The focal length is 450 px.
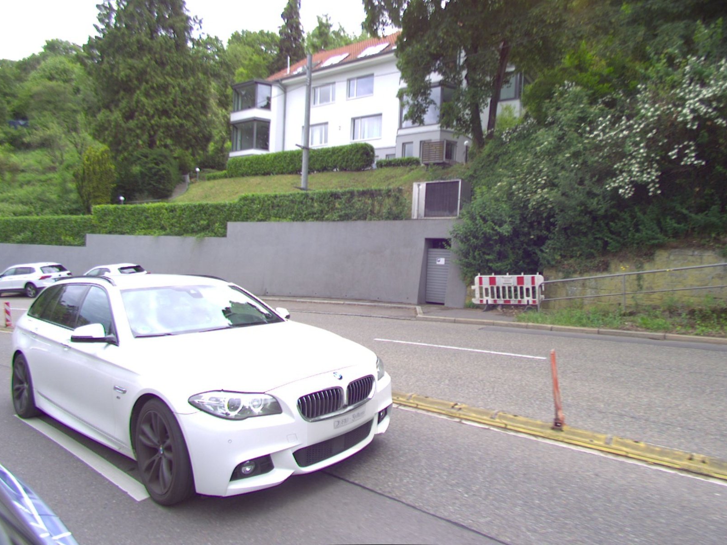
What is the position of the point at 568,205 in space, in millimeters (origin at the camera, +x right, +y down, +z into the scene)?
(5495, -1741, 11912)

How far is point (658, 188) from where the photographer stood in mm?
11938

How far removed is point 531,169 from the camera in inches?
527

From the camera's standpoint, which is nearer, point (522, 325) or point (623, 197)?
point (522, 325)

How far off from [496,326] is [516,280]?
2.50m

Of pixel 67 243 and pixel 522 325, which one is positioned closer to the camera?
pixel 522 325

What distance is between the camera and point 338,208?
19.4 meters

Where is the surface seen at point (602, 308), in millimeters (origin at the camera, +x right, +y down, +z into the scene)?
(6333, 918, 11715)

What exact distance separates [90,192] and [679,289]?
114ft

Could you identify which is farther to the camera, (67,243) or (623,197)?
(67,243)

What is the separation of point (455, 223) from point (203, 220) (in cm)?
1382

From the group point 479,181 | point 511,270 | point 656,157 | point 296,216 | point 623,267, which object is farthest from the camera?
point 296,216

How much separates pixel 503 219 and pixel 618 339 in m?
5.45

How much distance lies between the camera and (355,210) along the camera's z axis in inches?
716

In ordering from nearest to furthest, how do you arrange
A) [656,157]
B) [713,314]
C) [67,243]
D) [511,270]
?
[713,314], [656,157], [511,270], [67,243]

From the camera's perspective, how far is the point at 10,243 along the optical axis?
2941 cm

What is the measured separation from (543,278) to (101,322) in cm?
1067

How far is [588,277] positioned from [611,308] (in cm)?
89

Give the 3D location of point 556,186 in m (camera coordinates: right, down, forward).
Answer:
(5.65, -2.45, 13.01)

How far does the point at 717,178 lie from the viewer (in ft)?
35.1

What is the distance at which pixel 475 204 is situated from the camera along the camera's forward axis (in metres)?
14.4

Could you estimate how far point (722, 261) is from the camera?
10042mm

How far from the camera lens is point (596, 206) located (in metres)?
11.5
